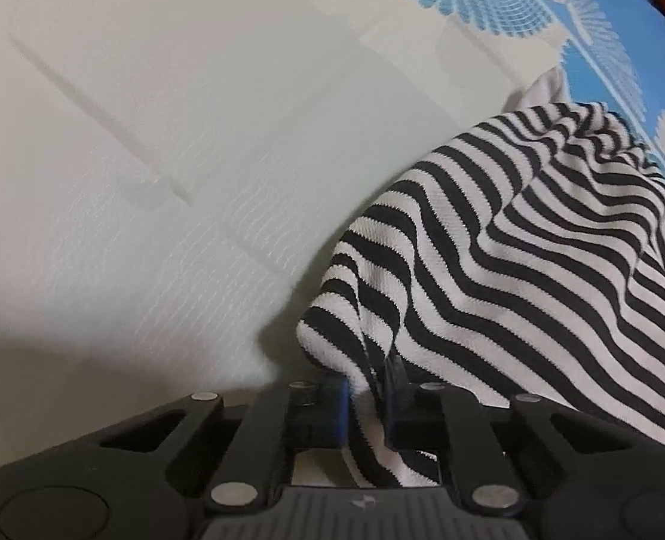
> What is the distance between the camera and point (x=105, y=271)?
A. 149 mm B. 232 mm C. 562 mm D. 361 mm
A
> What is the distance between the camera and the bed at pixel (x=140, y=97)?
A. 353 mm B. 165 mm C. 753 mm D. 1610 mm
B
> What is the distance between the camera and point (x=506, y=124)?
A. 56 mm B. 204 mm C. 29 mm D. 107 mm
B
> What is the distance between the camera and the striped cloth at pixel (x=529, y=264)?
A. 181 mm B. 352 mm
A
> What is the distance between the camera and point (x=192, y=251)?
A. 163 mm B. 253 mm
A
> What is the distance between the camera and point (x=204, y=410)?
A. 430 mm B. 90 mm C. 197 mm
B
